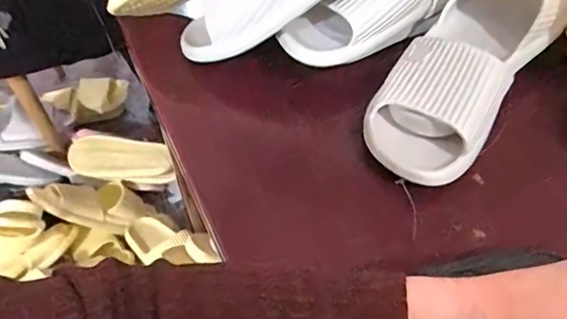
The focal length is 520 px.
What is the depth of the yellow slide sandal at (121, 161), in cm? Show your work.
Endpoints: (68, 152), (174, 169)
Actual size ≈ 26.0 cm
Size in pixels = √((174 − 68)² + (169 − 152)²) = 107 px
Distance = focal length × actual size / size in pixels = 520 × 26.0 / 107 = 126.4 cm
